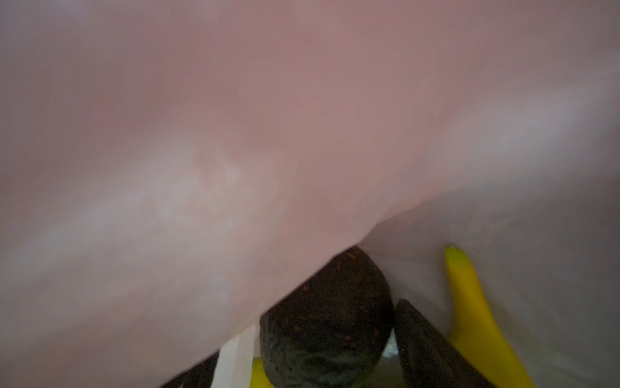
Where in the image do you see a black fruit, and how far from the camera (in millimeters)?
(325, 312), 77 millimeters

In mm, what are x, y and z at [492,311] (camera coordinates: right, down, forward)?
(77, 46, 90)

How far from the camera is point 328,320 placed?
76mm

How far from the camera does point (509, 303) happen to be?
8.6 cm

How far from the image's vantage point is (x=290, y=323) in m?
0.08

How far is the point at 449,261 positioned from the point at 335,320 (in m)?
0.06

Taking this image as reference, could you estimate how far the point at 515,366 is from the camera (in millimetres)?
79

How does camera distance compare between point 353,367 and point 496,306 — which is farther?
point 496,306

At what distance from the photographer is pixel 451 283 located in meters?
0.10

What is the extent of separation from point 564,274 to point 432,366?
60mm

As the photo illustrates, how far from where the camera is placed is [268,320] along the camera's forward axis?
0.08 m

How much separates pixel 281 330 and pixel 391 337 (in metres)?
0.05

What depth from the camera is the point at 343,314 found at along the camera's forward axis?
0.08 meters

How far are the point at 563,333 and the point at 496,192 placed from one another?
1.97 inches

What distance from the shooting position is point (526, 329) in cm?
8.2

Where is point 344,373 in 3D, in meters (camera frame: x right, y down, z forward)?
(0.010, 0.047, 0.059)
